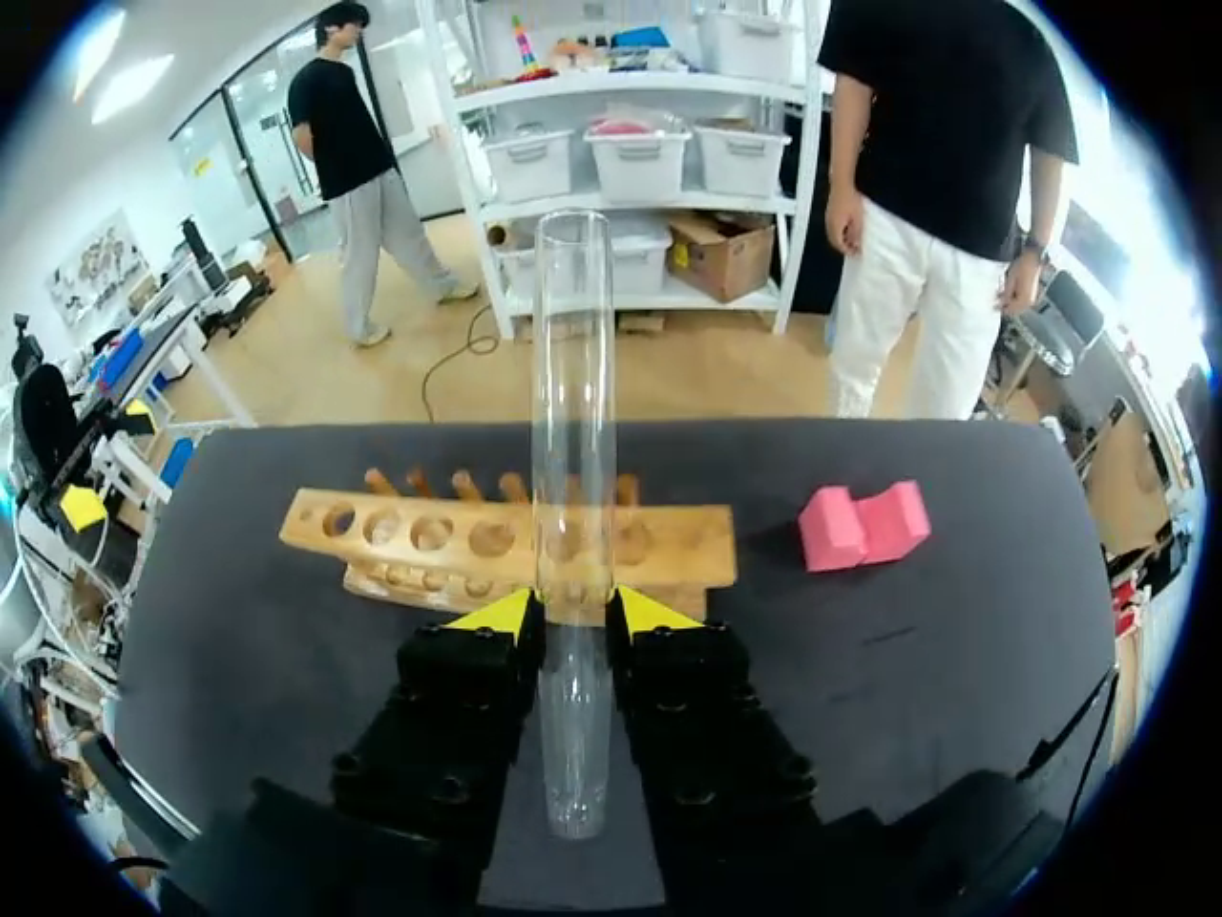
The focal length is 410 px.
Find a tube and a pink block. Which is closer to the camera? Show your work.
Tube: at (575, 316), depth ≈ 10.8 cm
Pink block: at (833, 535), depth ≈ 20.1 cm
Depths: 10.8 < 20.1
Closer to the camera: tube
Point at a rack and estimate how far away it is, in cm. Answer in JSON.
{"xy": [527, 106], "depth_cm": 119.1}
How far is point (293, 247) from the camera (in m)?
3.016
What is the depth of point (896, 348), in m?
1.401
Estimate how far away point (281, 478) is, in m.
0.316
